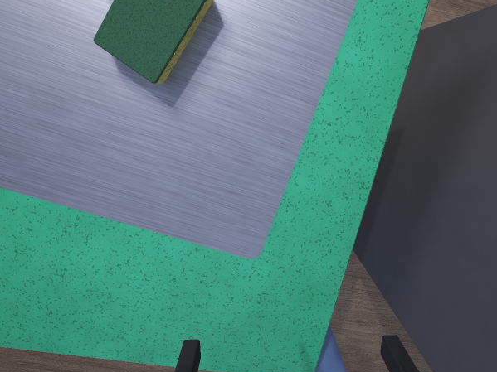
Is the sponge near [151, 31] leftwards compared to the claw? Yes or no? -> Yes
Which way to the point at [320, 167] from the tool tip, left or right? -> Right
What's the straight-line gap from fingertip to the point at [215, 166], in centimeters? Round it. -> 28 centimeters
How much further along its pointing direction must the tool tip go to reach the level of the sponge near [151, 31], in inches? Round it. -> 9 inches
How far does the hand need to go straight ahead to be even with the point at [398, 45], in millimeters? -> 280 millimeters
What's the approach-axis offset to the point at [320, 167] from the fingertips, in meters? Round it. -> 0.28 meters
